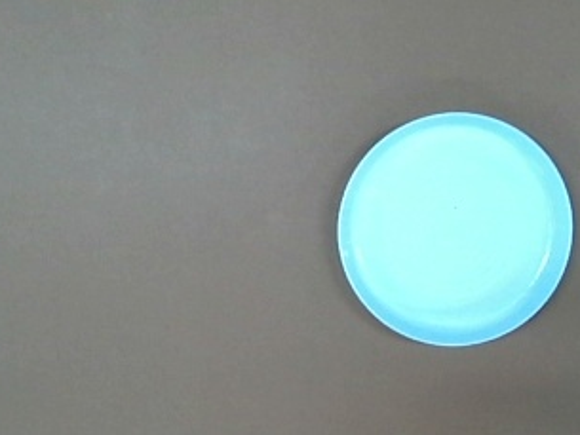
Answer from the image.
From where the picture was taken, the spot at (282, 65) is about 616 mm away.
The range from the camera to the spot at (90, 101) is 640 mm.
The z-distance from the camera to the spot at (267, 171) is 621 mm.
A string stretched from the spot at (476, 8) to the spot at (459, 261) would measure 199 mm.
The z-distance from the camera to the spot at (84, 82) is 640 mm.
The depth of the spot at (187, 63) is 627 mm.
